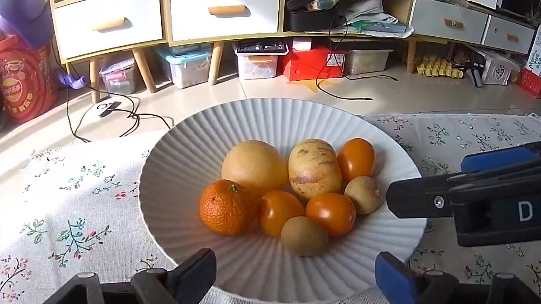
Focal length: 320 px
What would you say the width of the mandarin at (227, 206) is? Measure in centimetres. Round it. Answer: I'd put it at 4 cm.
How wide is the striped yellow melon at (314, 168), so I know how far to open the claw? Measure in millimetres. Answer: I'd estimate 36 mm.
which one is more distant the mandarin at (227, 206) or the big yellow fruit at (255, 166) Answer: The big yellow fruit is deeper.
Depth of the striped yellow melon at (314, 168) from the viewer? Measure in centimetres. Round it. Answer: 22 cm, roughly.
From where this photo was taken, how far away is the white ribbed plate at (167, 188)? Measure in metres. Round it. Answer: Somewhere near 0.21 m.
